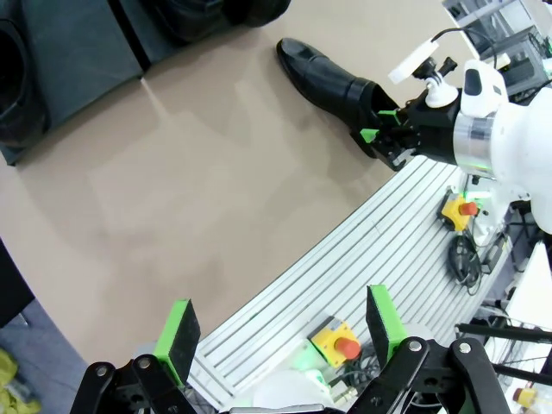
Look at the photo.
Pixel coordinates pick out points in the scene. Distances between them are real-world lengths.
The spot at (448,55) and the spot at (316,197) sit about 60 cm from each other.
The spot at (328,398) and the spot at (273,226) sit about 35 cm from each other.
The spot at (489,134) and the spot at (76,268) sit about 52 cm from each other.
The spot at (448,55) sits 69 cm from the camera.
